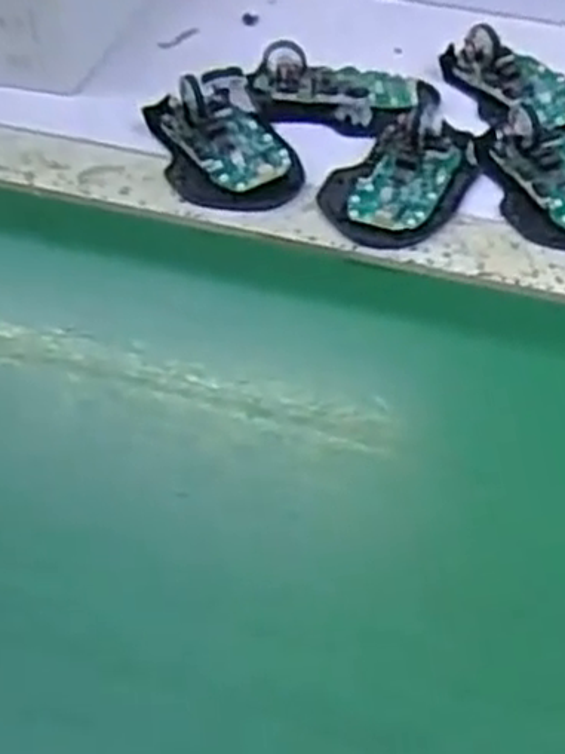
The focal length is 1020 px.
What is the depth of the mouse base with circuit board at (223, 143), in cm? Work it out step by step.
Endpoints: (179, 80), (292, 198)
Actual span ≈ 9.5 cm
Apparent span = √((292 − 179)² + (198 − 80)²) = 163 px
Depth = focal length × actual span / apparent span = 1020 × 9.5 / 163 = 59.4 cm
